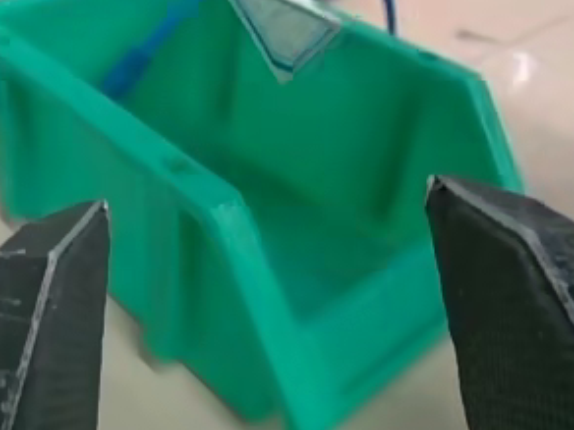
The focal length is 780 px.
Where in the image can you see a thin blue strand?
(172, 28)

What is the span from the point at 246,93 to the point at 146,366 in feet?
0.43

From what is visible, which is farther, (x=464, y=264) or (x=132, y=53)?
(x=132, y=53)

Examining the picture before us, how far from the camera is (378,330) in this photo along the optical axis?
0.719 ft

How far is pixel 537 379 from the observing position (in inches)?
2.91

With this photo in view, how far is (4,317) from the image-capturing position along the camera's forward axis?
0.07m

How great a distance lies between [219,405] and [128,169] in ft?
0.25

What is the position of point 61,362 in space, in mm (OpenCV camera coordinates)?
(-21, 14, 71)

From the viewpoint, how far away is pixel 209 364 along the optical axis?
0.764 ft

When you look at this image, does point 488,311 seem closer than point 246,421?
Yes

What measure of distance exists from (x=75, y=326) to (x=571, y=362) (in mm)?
45

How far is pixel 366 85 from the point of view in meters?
0.29

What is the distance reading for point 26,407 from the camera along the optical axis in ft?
0.21

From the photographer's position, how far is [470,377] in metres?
0.09

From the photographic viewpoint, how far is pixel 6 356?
0.211 ft

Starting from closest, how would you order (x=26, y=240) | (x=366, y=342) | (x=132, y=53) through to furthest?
(x=26, y=240)
(x=366, y=342)
(x=132, y=53)

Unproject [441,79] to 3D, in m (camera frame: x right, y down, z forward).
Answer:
(0.051, -0.046, 0.266)

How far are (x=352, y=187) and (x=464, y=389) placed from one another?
215mm
